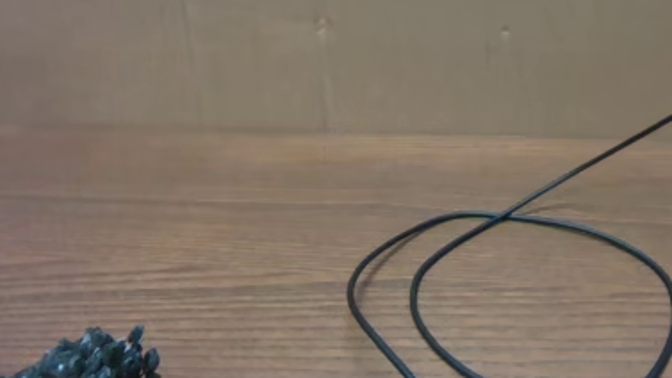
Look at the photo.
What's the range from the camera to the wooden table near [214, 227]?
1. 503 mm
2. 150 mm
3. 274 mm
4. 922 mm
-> 1
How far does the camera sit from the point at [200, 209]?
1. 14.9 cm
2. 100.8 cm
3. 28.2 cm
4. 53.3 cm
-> 4
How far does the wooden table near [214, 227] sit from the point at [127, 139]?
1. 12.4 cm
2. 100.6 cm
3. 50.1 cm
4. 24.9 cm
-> 4
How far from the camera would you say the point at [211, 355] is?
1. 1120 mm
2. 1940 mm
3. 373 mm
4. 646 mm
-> 3
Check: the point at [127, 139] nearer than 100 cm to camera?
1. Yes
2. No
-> 1
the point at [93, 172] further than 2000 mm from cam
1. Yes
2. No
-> 2
